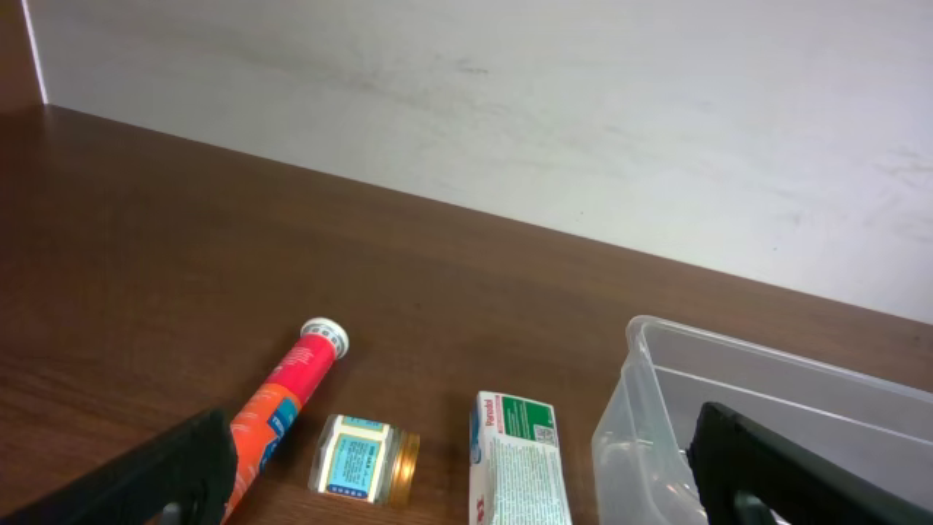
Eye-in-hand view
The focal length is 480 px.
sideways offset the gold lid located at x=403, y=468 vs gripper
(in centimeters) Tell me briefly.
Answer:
About 3.2 cm left, I think.
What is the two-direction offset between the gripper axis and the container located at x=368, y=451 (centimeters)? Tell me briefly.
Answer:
Approximately 5.0 cm left and 11.9 cm down.
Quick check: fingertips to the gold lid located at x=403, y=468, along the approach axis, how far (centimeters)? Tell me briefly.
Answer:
It's 9.8 cm.
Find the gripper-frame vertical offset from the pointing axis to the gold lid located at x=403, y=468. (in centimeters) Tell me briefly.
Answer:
It's 12.7 cm down.
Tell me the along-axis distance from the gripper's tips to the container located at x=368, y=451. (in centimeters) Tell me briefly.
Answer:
The container located at x=368, y=451 is 10.2 cm ahead.
